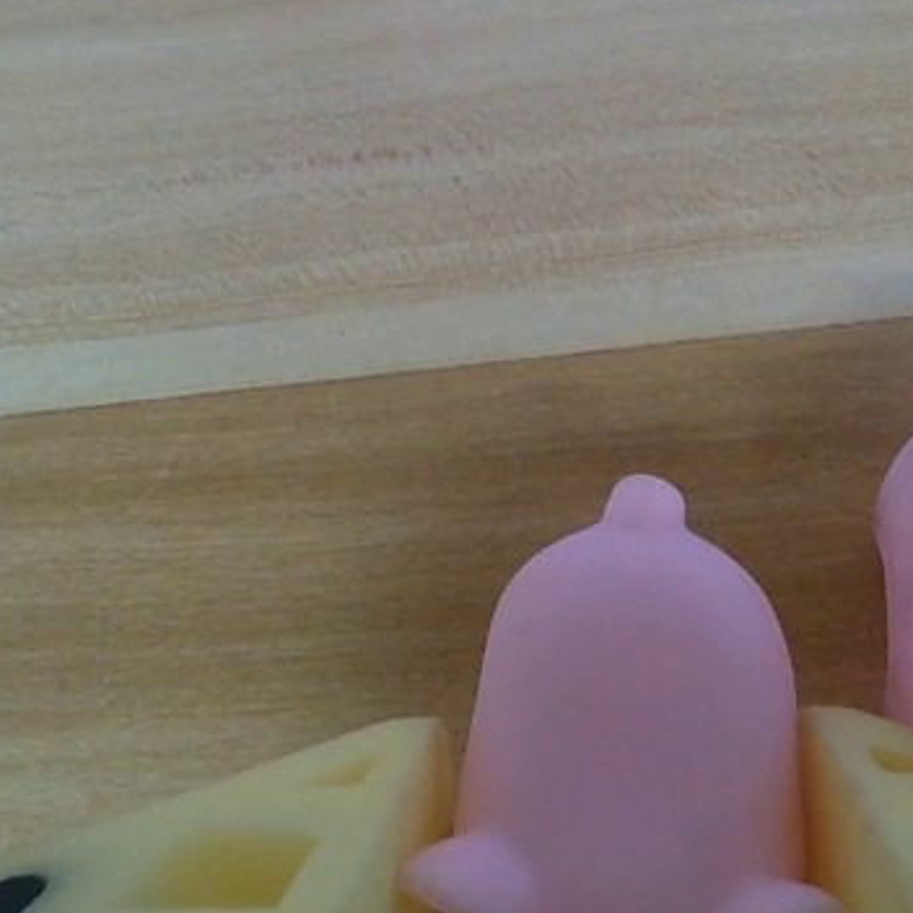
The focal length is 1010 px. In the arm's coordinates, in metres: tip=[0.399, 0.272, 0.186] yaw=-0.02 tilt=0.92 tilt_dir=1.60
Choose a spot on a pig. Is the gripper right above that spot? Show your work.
Pig: pixel (634, 696)
Spot straight below the gripper: (620, 755)
Offset right in the picture: about 0.002 m
Offset up in the picture: about 0.002 m
Picture right, in the arm's axes = (cos(yaw), sin(yaw)) = (cos(-0.02), sin(-0.02)) = (1.000, -0.020)
Picture up, in the arm's axes = (-sin(yaw), cos(yaw)) = (0.020, 1.000)
Move = offset right * picture right + offset up * picture up = 0.002 * (1.000, -0.020) + 0.002 * (0.020, 1.000) = (0.002, 0.002) m
New position = tip + move = (0.399, 0.272) + (0.002, 0.002) = (0.401, 0.274) m
Distance to move = sqrt(0.002^2 + 0.002^2) = 0.003 m
Lined up (within 0.02 m)? 0.003 < 0.02, so yes
